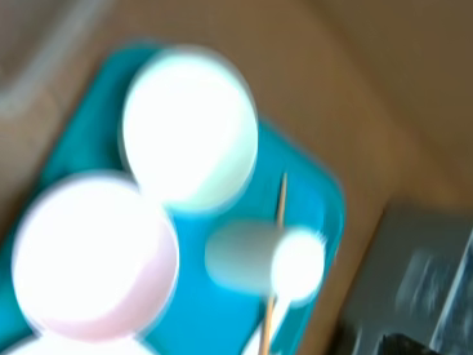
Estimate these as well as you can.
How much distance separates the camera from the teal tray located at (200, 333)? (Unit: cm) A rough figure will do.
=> 39 cm
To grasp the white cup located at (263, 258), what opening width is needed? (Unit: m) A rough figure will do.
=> 0.06 m
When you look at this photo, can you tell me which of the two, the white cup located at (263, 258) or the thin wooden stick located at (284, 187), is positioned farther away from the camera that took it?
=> the thin wooden stick
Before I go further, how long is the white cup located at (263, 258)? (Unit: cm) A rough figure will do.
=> 10 cm
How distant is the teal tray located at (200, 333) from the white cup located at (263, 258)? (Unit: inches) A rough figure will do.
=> 4 in
